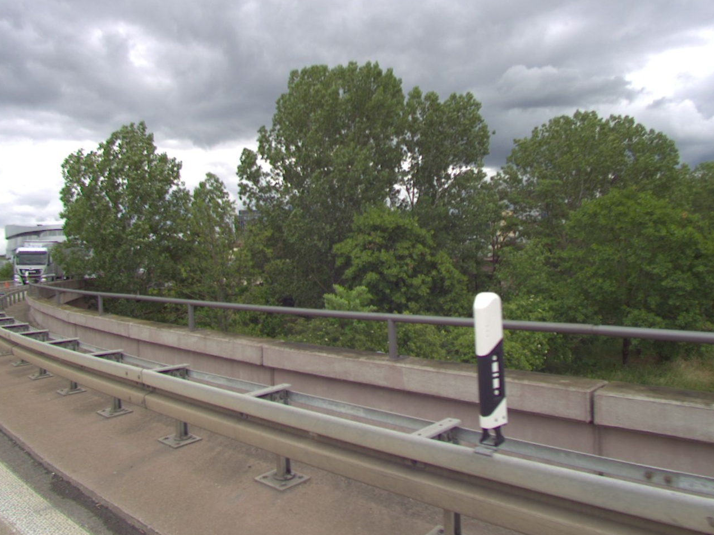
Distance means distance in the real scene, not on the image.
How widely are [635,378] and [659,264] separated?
737cm

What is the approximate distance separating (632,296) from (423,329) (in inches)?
623

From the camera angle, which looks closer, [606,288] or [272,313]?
[606,288]

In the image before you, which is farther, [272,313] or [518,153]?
[518,153]

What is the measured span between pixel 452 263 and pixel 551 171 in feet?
96.5

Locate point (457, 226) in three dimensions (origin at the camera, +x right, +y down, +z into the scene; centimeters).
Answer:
(831, -333, 4633)

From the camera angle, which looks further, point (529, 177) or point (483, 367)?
point (529, 177)

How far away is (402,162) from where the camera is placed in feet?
162

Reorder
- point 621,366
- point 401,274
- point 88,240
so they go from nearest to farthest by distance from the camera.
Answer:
point 401,274 < point 88,240 < point 621,366

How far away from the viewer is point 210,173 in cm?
4812

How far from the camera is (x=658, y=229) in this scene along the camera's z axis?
32.5 m

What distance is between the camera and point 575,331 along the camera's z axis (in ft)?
116

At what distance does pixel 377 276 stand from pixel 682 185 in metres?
48.3

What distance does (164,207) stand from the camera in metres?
39.3

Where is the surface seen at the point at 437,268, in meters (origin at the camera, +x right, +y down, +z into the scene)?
(5.07, 0.07, 35.49)

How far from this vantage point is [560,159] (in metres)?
59.4

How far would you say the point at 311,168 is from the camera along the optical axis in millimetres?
44008

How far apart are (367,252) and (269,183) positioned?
13.0 metres

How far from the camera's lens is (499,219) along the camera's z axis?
49324 mm

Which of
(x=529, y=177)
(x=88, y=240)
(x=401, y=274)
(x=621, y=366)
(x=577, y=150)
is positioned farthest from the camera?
(x=529, y=177)

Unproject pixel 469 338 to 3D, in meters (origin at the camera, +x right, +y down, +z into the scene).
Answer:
(6.19, 3.81, 31.19)

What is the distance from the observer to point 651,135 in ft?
185

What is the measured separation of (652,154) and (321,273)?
35.5 metres
